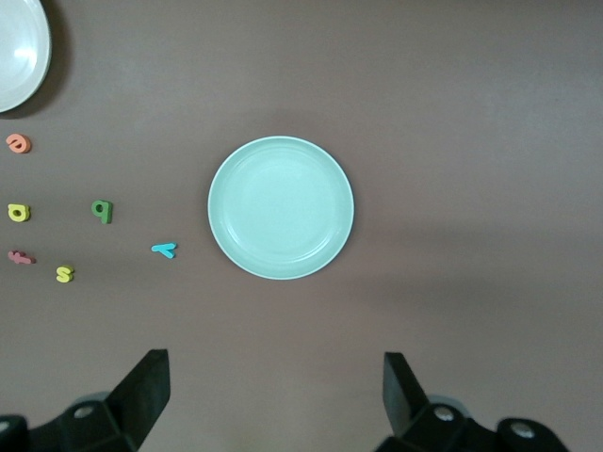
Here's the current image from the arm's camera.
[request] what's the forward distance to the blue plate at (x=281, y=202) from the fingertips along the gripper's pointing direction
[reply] Roughly 36.1 cm
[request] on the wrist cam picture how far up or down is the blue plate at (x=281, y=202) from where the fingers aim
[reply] 5.3 cm up
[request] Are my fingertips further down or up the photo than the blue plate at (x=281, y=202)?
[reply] Down
